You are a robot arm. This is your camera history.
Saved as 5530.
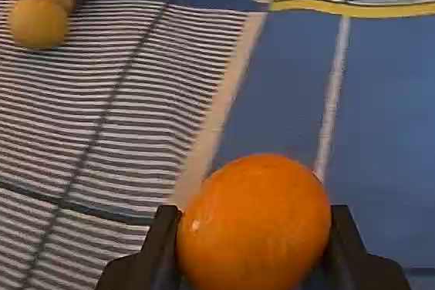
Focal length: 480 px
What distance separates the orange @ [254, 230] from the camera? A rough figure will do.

10 cm

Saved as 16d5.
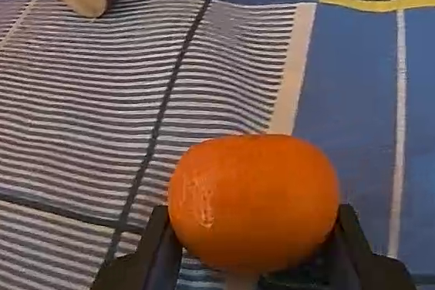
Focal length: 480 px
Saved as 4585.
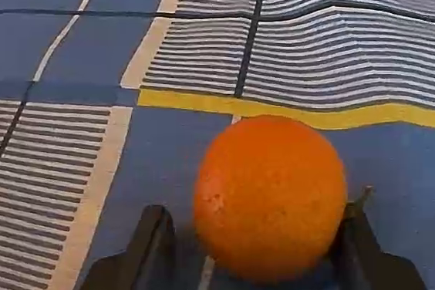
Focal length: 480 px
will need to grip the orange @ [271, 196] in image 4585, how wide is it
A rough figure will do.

3 cm

